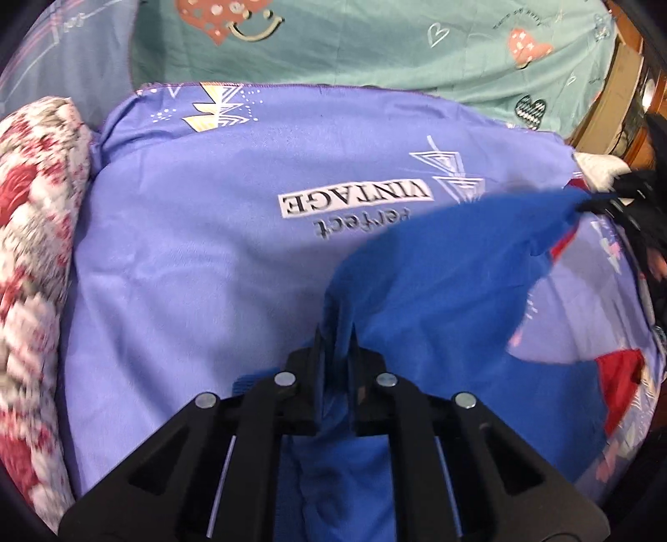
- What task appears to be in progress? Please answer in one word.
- Folding
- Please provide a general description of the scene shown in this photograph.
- A black two-jawed gripper reaches over a surface covered with printed fabrics and holds a piece of blue cloth that has red portions. Another dark gripping device at the right side appears to hold part of the same cloth. A floral-patterned fabric item lies along the left edge.
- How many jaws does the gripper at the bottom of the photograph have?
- The gripper has two jaws.
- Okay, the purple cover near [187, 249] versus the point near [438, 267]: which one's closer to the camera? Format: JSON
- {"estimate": "point near [438, 267]"}
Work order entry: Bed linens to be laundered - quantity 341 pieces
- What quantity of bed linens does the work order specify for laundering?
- The work order specifies 341 pieces.
